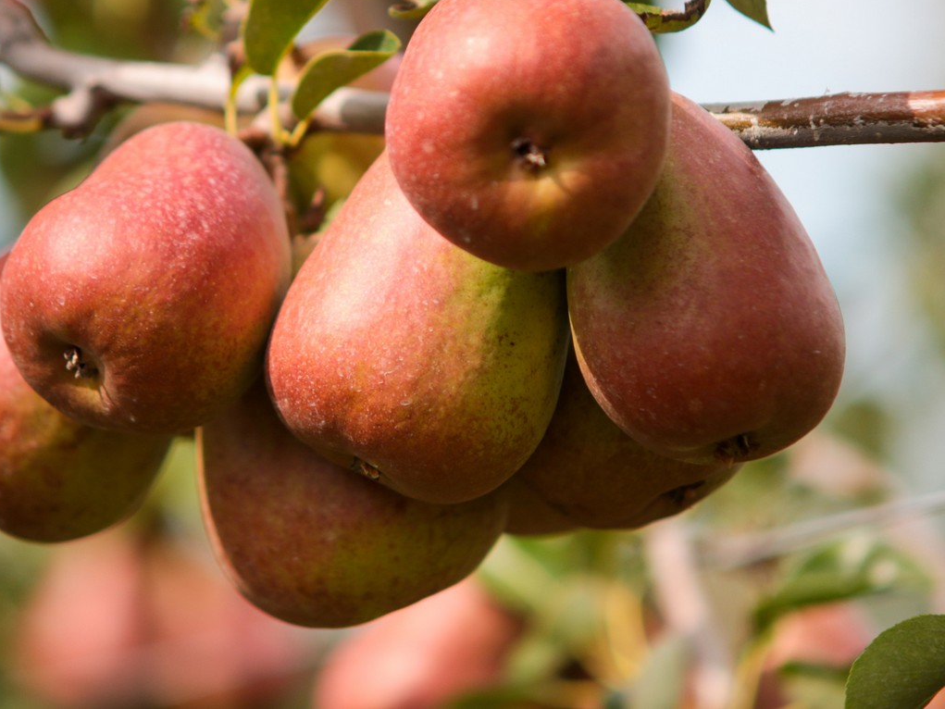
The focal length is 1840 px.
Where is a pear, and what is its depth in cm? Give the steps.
Position in the image: (711, 308)
Endpoints: (697, 105), (721, 458)
Apparent size = √((721 − 697)² + (458 − 105)²) = 354 px
Real size ≈ 8.0 cm
Depth = focal length × real size ÷ apparent size = 1840 × 8.0 ÷ 354 = 41.6 cm
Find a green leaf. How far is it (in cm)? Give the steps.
Position in the image: (839, 579)
Endpoints: (757, 605), (913, 561)
Apparent size = √((913 − 757)² + (605 − 561)²) = 162 px
Real size ≈ 5.6 cm
Depth = focal length × real size ÷ apparent size = 1840 × 5.6 ÷ 162 = 63.6 cm
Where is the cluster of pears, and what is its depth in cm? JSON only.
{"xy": [397, 325], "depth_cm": 43.0}
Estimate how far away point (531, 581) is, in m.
0.78
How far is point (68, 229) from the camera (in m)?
0.44
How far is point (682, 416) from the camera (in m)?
0.41
